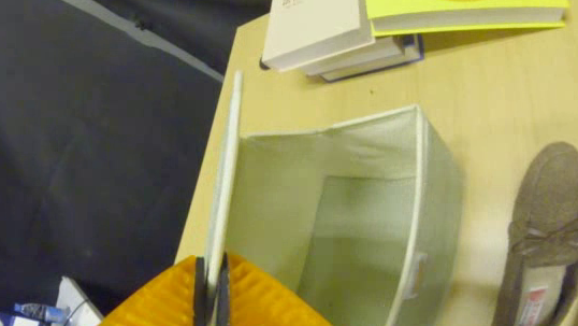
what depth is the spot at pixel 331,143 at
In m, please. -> 0.360
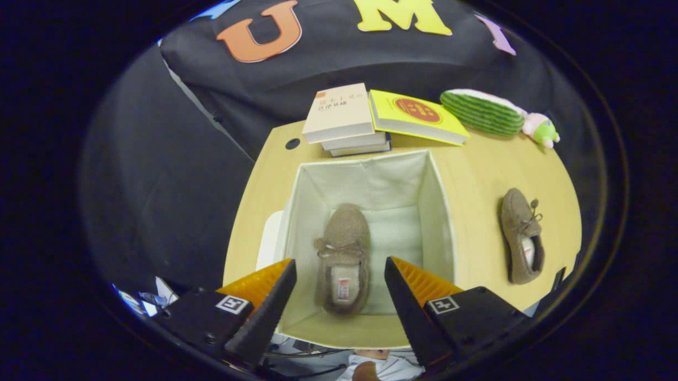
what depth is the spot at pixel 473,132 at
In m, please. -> 0.441
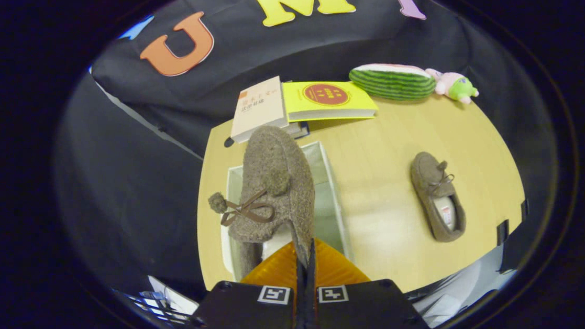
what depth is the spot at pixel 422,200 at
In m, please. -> 0.313
